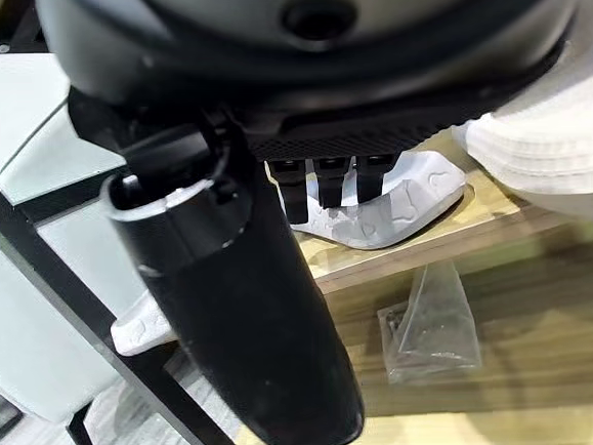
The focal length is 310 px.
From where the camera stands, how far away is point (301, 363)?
7.6cm

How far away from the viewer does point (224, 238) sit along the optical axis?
0.060 meters

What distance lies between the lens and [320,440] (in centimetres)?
8.7

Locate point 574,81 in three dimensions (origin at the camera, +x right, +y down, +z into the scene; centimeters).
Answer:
(11.6, -5.9, 13.0)

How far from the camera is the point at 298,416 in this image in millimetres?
82

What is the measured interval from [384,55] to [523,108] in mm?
132

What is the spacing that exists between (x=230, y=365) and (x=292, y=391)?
0.062ft

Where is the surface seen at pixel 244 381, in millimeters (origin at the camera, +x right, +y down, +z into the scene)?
(-13, 38, 73)

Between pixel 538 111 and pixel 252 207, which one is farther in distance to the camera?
pixel 538 111

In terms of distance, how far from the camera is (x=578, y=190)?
0.100 meters

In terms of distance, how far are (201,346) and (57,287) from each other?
0.335 metres

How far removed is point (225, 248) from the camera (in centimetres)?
6.1

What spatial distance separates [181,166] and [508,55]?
5.5cm

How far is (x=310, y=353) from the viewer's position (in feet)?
0.250

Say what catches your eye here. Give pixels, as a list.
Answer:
- small clear bag (429, 329)

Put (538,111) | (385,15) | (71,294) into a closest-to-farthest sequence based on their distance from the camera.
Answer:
(385,15)
(538,111)
(71,294)

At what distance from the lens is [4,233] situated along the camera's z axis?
30.2 centimetres

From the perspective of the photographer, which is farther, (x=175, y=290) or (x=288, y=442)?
(x=288, y=442)
